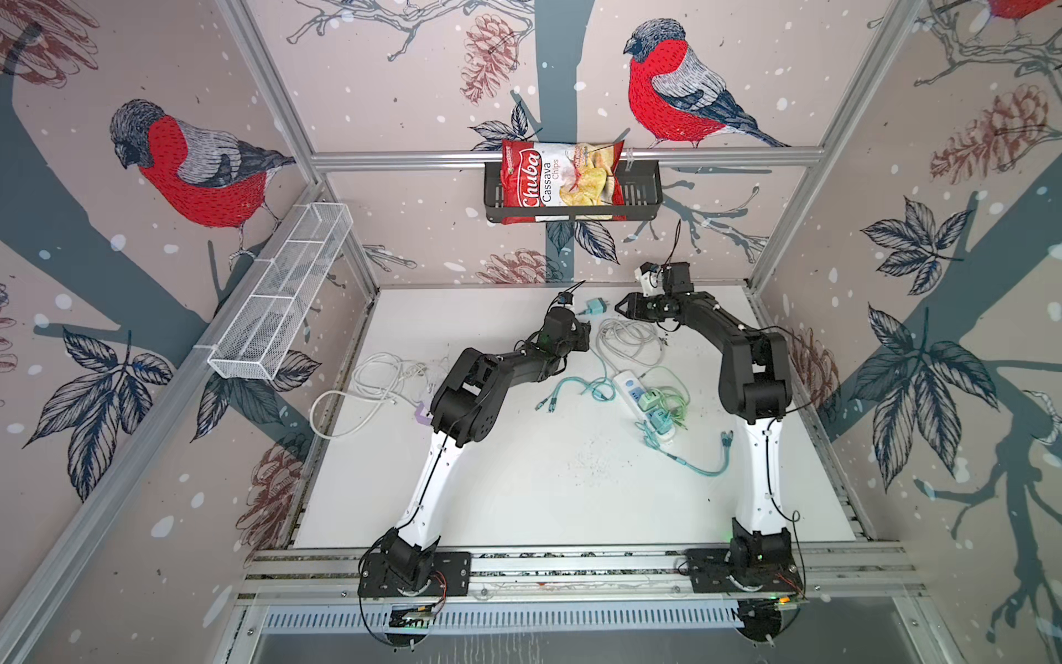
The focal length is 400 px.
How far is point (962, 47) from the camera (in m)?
0.649
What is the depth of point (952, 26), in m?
0.671
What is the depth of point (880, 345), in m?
0.808
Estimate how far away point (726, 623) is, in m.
0.700
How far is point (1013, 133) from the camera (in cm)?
57.4
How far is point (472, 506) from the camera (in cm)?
86.4
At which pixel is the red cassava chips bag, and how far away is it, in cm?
(534, 174), 90.8 cm
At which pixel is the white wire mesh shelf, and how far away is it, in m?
(283, 286), 0.811 m
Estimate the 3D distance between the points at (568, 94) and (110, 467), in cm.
99.7
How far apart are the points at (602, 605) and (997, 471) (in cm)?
65.6
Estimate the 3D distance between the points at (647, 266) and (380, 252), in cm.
77.1
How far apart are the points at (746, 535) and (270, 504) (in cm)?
90.0
